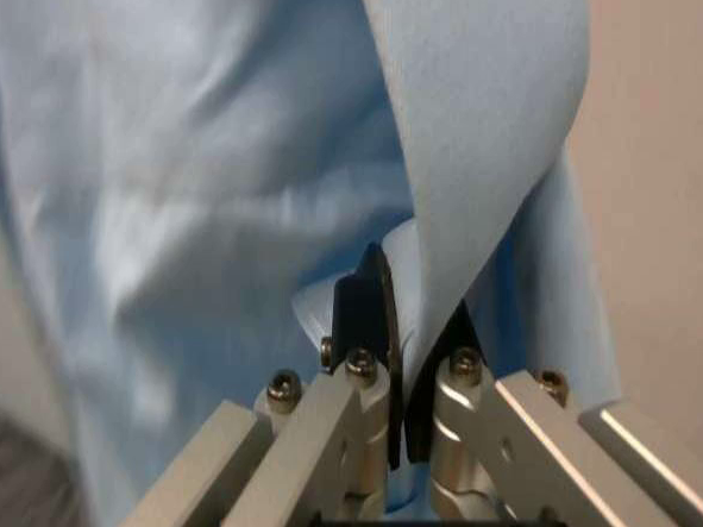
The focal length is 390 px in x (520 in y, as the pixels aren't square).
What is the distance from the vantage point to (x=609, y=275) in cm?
43.1

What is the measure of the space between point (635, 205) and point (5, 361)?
3.221 ft

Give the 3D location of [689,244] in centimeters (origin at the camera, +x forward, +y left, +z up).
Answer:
(39.5, -34.9, 1.5)

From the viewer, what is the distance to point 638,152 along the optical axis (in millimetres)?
381

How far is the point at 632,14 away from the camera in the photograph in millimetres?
344

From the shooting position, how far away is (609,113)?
1.235 ft

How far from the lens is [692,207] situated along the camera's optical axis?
1.254 feet

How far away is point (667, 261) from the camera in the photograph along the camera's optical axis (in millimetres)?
407

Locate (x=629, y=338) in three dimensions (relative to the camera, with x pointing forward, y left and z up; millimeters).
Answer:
(448, -327, -66)

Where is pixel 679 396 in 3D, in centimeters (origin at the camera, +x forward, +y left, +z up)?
(45.4, -39.2, -11.9)

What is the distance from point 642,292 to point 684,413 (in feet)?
0.458

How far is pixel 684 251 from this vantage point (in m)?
0.399

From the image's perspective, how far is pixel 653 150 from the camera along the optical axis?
14.79 inches

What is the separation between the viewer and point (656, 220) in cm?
39.6

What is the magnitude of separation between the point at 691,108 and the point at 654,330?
0.610 feet

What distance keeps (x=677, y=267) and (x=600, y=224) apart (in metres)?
0.085
